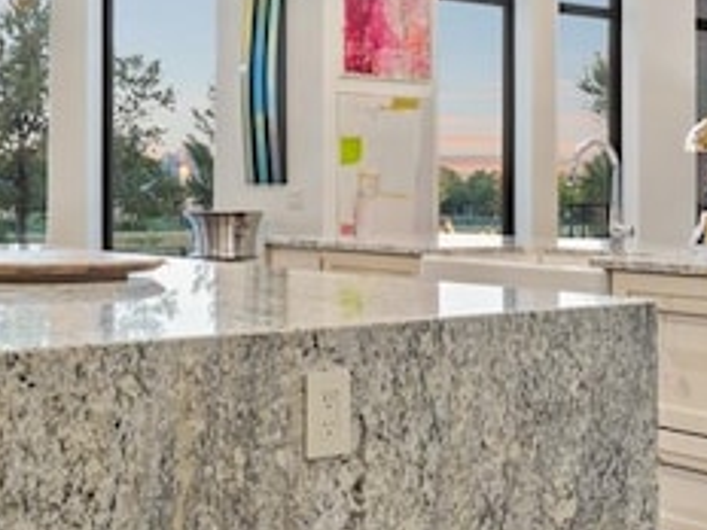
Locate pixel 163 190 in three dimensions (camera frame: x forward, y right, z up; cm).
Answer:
(759, -128, 50)

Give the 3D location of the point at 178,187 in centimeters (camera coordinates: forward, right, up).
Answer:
(751, -116, 52)

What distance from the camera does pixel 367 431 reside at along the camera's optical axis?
1683 mm

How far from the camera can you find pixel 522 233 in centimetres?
751

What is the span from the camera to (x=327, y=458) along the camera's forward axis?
1.63 metres

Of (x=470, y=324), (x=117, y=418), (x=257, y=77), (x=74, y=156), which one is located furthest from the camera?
(x=74, y=156)

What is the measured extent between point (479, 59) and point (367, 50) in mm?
1250

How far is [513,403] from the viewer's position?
1.87 metres

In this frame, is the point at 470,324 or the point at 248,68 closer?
the point at 470,324

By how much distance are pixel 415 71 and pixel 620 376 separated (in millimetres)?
4801

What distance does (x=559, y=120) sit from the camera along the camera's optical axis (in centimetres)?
764

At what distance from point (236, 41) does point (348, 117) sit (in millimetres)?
953

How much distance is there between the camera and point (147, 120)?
25.1 ft

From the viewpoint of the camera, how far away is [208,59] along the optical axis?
7.27 meters

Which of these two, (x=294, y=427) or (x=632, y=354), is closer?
(x=294, y=427)

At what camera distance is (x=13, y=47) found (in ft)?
26.0

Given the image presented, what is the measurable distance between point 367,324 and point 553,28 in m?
6.11

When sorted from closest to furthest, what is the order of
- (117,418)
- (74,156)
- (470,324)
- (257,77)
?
(117,418)
(470,324)
(257,77)
(74,156)

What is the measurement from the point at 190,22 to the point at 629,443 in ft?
19.3

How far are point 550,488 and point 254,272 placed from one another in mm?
1048

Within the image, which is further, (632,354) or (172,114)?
(172,114)

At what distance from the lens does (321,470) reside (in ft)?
5.34

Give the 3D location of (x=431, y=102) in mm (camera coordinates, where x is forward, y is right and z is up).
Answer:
(6756, 447, 962)
